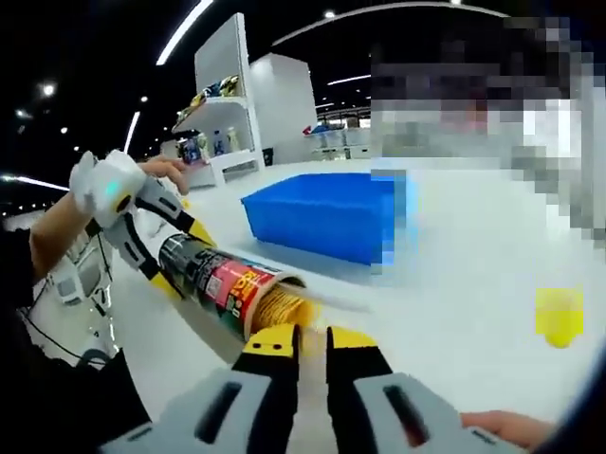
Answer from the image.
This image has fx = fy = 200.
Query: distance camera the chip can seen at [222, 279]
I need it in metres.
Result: 0.138 metres.
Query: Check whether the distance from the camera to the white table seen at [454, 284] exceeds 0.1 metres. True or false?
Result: True.
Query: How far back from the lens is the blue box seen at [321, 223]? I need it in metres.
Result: 0.236 metres.
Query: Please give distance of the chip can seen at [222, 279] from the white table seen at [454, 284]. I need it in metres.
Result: 0.222 metres.
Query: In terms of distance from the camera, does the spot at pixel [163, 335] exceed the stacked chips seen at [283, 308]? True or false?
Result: True.
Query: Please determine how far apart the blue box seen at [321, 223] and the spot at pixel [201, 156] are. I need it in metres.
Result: 1.181 metres.
